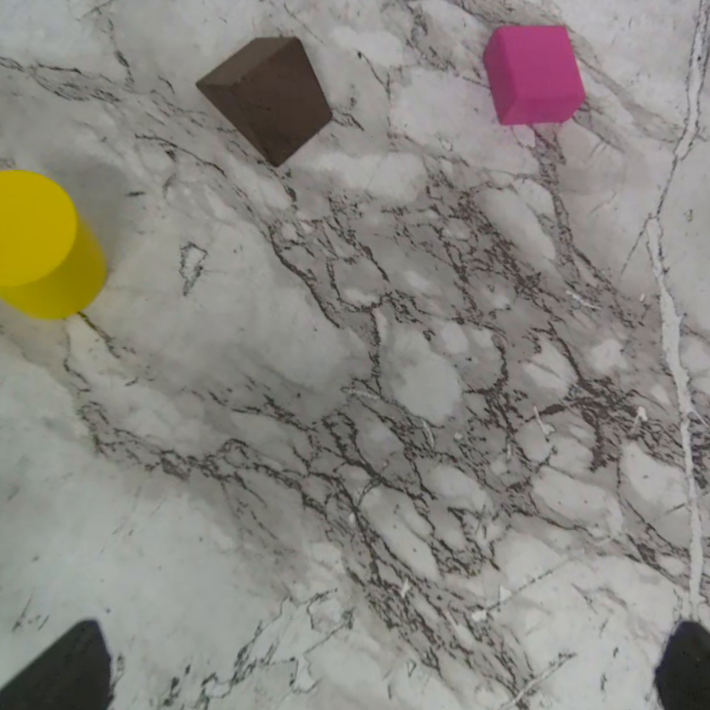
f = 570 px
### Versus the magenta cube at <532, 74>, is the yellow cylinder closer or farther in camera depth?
closer

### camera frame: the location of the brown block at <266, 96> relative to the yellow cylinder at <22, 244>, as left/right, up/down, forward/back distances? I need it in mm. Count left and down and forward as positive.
-52, -51, +42

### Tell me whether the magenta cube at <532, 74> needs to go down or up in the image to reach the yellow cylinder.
down

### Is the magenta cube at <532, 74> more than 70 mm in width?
no

